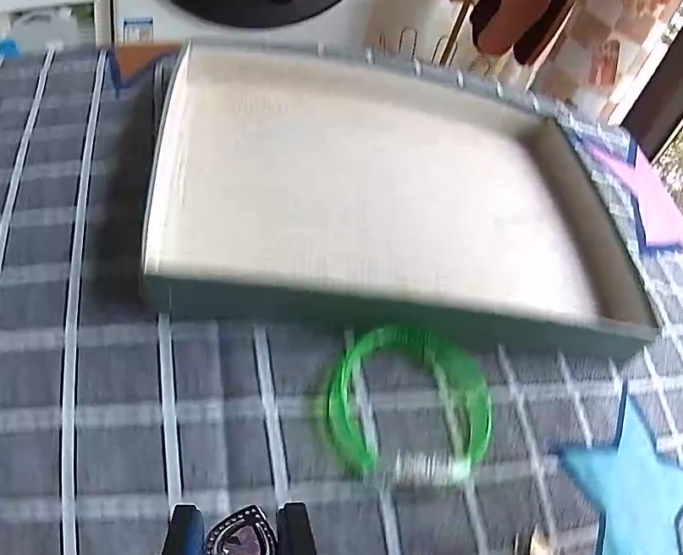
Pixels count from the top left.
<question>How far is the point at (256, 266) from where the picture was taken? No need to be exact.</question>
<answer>26cm</answer>
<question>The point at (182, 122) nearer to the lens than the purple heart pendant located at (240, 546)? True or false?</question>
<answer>false</answer>
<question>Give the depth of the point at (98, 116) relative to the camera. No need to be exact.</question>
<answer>31cm</answer>
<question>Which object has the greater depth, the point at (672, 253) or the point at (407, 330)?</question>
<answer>the point at (672, 253)</answer>
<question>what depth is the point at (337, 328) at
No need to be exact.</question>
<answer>24cm</answer>
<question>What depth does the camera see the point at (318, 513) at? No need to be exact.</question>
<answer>19cm</answer>
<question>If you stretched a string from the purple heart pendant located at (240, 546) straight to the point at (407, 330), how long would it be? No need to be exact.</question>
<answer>15cm</answer>
